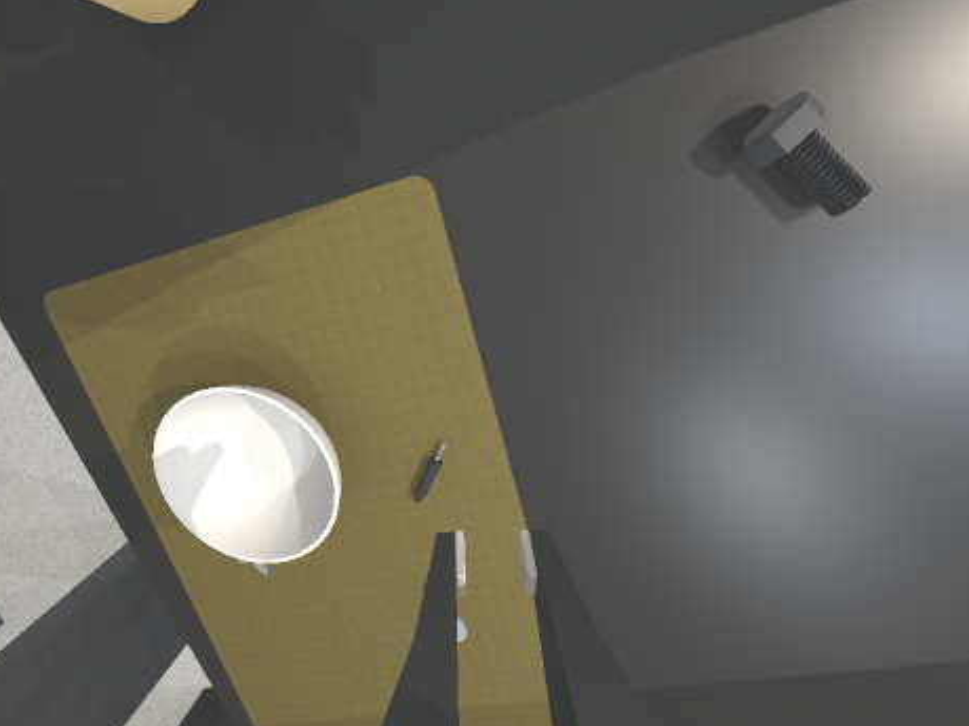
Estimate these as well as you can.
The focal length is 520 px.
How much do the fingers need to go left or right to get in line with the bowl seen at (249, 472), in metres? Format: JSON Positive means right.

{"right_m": -0.157}

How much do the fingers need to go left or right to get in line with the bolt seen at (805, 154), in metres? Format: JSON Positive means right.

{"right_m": 0.155}

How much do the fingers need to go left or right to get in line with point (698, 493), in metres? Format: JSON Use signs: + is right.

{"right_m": 0.148}

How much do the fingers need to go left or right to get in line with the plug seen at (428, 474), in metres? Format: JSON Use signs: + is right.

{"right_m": -0.024}

